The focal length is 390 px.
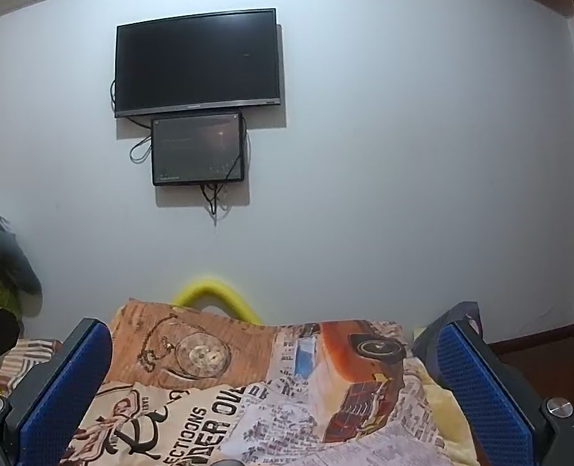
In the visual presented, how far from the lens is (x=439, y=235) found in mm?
1683

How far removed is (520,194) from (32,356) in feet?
7.15

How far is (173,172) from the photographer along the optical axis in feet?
5.05

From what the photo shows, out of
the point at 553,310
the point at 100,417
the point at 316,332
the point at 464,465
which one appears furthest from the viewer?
the point at 553,310

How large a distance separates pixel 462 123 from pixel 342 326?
117.1 cm

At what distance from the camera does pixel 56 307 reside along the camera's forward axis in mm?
1676

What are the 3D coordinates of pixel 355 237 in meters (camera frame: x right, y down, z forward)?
(0.300, 0.020, 1.672)

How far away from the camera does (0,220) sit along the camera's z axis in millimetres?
1507

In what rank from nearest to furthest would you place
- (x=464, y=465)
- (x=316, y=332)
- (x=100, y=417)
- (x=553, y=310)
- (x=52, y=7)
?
(x=464, y=465)
(x=100, y=417)
(x=316, y=332)
(x=52, y=7)
(x=553, y=310)

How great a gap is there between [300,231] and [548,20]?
72.02 inches

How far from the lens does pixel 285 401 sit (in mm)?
647

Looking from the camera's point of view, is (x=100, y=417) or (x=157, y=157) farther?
(x=157, y=157)

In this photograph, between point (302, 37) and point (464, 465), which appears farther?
point (302, 37)

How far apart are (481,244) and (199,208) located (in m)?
1.32

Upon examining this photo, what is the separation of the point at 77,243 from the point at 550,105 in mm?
2488

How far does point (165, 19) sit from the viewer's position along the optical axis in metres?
1.45

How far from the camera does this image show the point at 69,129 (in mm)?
1564

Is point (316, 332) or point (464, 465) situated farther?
point (316, 332)

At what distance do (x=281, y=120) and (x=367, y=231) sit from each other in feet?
1.99

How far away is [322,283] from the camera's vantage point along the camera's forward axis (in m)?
1.70

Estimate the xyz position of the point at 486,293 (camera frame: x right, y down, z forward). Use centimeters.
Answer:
(99.7, 30.7, 173.6)

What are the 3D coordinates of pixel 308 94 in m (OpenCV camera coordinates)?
(0.097, -0.593, 1.585)

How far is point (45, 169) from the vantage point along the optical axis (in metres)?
1.58
